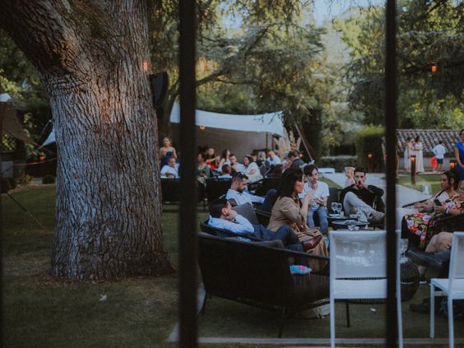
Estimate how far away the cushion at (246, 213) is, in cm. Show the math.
Edges: (234, 205), (258, 224)
Real size ≈ 35.9 cm
Size in the image = √((258 − 234)² + (224 − 205)²) = 31 px
Focal length ≈ 660 px
Distance = focal length × real size ÷ size in the image = 660 × 35.9 ÷ 31 = 764.3 cm
